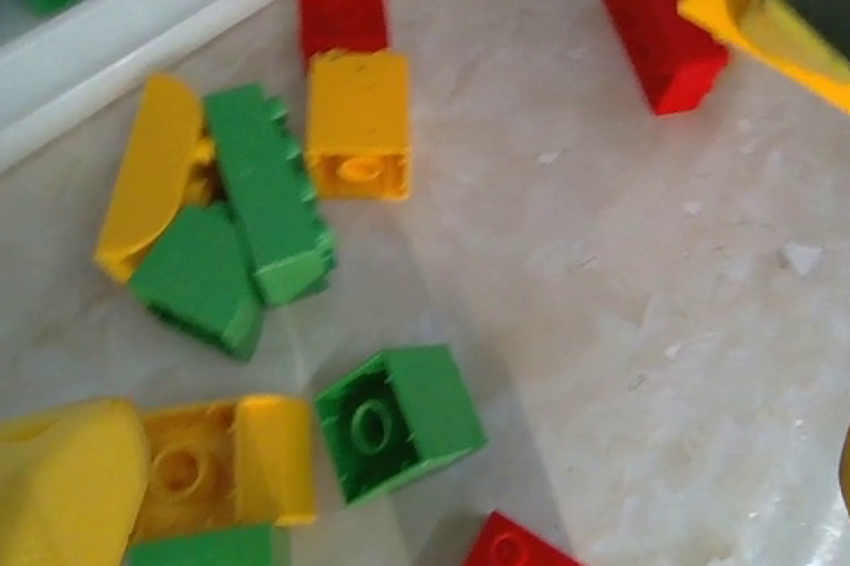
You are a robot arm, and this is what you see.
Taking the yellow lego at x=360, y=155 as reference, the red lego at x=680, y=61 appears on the right side in the photo.
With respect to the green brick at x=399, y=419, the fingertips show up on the right side of the frame.
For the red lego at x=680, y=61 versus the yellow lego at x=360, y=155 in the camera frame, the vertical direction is up.
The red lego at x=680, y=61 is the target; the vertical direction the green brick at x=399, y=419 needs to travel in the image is up.
